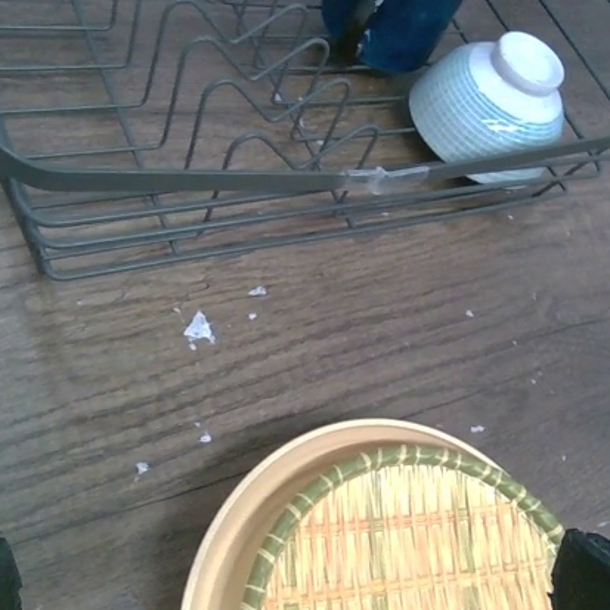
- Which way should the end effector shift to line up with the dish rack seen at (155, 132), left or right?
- Left
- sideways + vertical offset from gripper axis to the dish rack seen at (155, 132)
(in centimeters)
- 7.6 cm to the left, 5.0 cm up
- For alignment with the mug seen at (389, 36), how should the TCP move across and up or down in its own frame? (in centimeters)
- 7.1 cm to the right, 10.6 cm up
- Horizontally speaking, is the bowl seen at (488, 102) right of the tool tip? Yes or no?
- Yes
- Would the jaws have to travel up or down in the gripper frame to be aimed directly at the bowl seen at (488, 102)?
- Up
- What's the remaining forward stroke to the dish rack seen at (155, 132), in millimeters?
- 298 mm
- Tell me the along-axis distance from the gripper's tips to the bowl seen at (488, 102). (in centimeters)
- 32.6 cm
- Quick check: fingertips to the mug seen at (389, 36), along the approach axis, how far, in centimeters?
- 37.0 cm
